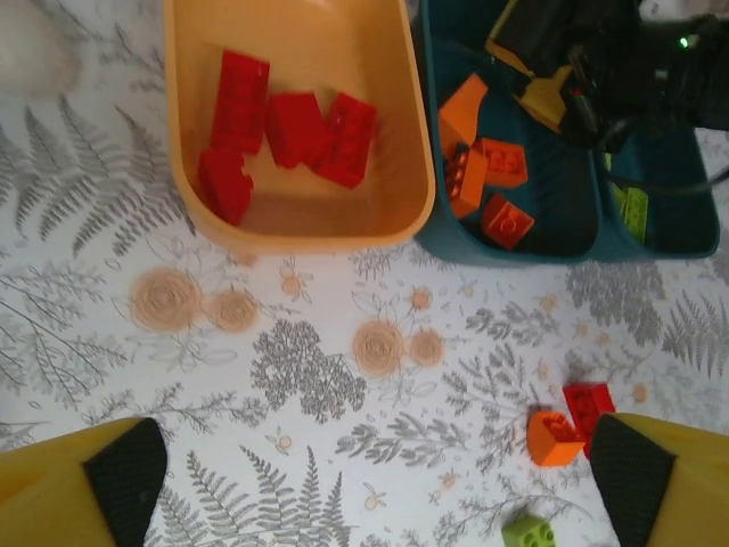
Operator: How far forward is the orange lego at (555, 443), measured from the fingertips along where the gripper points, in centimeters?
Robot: around 17.9cm
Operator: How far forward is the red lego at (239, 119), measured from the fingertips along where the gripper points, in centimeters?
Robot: around 23.7cm
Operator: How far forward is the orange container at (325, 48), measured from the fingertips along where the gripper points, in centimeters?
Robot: around 33.6cm
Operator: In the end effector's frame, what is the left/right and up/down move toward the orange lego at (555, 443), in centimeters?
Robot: 14.1cm right, 19.3cm down
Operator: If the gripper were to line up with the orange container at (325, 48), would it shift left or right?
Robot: left
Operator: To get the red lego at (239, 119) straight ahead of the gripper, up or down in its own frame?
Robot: up
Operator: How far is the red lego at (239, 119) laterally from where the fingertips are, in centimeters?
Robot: 8.8cm left
